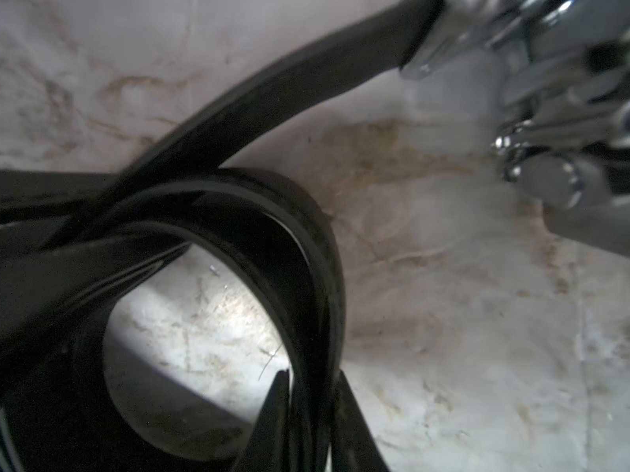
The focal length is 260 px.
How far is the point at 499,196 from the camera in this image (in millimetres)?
89

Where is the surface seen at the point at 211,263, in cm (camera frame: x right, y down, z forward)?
(-4.0, 1.0, 10.2)

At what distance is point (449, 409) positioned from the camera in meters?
0.11

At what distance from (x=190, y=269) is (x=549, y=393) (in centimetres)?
14.5

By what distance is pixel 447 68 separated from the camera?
0.271ft

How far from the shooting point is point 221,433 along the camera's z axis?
0.389ft

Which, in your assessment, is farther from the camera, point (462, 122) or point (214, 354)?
point (214, 354)

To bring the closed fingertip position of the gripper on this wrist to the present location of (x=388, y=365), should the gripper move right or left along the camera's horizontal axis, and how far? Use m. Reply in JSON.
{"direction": "right", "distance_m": 0.030}

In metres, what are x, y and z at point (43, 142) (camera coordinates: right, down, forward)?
(-0.102, -0.033, 0.097)

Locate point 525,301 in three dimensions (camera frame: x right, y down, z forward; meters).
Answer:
(0.075, 0.022, 0.096)

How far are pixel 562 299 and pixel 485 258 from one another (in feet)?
0.10

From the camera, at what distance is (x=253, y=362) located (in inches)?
4.31

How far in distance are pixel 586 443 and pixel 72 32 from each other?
236 mm

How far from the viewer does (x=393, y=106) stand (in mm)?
86

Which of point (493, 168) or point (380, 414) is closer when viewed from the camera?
point (493, 168)

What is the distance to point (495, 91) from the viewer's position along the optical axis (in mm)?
83

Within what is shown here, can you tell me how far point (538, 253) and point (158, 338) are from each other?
5.83 inches

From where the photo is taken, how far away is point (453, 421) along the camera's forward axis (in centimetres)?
10.8

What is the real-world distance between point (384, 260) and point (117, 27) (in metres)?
0.12

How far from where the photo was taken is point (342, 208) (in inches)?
3.69

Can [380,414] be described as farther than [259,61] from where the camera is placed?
Yes

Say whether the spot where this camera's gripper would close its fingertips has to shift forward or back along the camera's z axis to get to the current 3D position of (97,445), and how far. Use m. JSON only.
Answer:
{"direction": "forward", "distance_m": 0.018}

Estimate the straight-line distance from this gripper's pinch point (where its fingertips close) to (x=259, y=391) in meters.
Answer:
0.03

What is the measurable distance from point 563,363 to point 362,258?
0.08m

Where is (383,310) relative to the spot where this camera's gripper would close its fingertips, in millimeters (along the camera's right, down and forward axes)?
(27, -24, 5)
